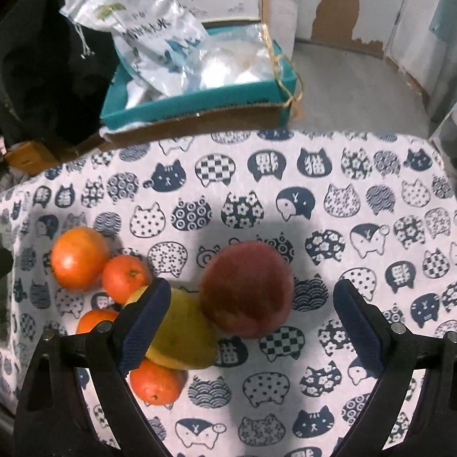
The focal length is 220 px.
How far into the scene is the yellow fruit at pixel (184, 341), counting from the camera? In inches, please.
About 5.1 in
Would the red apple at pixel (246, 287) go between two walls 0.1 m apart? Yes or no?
Yes
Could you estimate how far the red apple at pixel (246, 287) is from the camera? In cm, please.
About 13.2 cm
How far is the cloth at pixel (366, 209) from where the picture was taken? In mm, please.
About 216 mm
